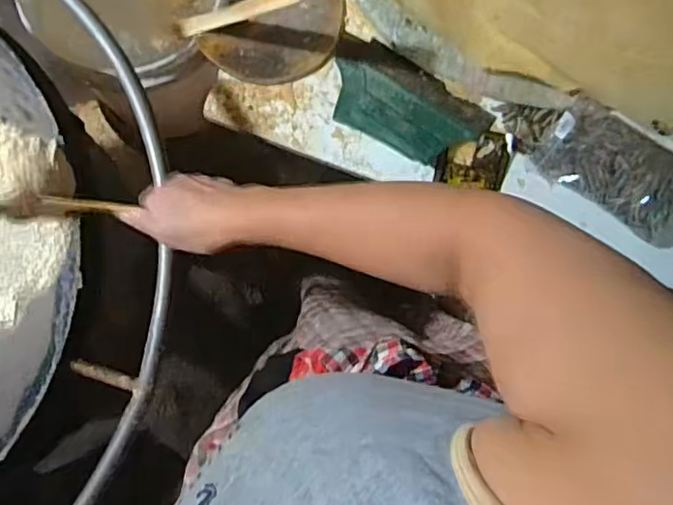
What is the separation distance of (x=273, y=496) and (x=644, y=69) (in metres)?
0.71

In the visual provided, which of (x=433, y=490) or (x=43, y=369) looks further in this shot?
(x=43, y=369)

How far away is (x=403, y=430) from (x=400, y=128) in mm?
544

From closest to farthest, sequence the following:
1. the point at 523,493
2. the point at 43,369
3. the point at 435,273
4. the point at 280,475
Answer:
1. the point at 523,493
2. the point at 280,475
3. the point at 435,273
4. the point at 43,369

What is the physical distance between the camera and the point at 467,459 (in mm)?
243

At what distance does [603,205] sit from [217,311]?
87.8cm

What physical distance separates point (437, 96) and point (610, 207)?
26.9cm

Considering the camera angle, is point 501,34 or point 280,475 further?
point 501,34

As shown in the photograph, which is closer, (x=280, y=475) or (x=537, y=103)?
(x=280, y=475)

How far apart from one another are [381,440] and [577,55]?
65.1 centimetres

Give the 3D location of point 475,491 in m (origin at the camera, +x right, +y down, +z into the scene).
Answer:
(0.053, 0.092, 0.225)

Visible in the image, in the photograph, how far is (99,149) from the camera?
913mm

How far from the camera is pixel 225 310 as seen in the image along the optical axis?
1.35m

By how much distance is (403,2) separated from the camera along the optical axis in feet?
2.46

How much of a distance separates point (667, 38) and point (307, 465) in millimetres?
758

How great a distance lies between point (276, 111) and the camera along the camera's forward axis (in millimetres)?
782

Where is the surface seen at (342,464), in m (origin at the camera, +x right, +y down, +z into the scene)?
(0.003, 0.096, 0.265)

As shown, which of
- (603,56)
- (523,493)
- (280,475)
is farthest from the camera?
(603,56)

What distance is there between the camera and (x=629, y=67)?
740mm

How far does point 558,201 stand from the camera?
0.78 meters

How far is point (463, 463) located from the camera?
24.1 cm

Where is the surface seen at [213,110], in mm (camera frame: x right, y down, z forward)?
(-165, -189, 773)

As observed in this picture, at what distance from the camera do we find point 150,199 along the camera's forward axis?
546 millimetres
